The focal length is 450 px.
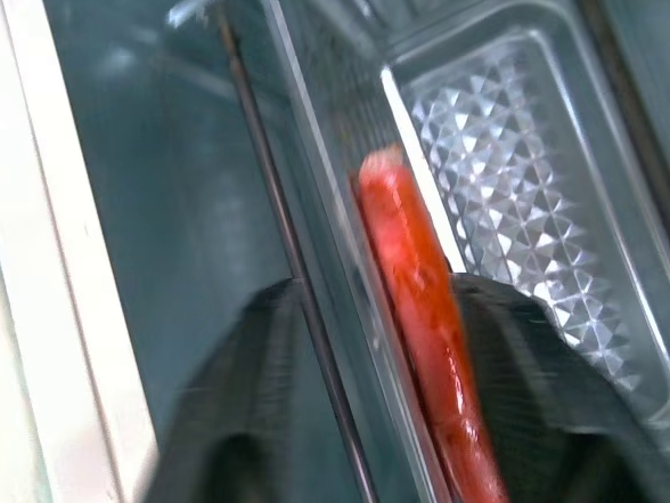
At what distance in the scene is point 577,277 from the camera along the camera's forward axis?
0.898 ft

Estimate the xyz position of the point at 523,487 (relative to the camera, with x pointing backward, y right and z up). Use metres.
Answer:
(-0.066, 0.028, -0.035)

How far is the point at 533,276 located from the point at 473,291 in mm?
210

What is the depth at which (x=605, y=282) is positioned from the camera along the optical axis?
0.267 m

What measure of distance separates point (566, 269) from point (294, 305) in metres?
0.240

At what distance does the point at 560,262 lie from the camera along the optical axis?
27.8 cm

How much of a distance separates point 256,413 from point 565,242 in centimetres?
26.4

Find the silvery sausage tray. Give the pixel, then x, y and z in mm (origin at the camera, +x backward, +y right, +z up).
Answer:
(521, 153), at (-297, 123, 65)

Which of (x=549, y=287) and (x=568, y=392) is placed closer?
(x=568, y=392)

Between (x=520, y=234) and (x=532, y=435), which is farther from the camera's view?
(x=520, y=234)

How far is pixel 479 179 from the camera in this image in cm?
31.1

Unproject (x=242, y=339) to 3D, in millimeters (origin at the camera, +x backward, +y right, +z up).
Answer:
(-73, -15, -14)

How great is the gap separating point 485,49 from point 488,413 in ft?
0.995

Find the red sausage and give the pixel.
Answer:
[424,326]

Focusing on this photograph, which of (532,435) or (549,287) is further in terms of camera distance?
(549,287)

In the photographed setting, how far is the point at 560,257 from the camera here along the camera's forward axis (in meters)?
0.277

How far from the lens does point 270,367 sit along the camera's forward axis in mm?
68

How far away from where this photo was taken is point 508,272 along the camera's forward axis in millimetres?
284

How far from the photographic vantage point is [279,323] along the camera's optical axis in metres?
0.078
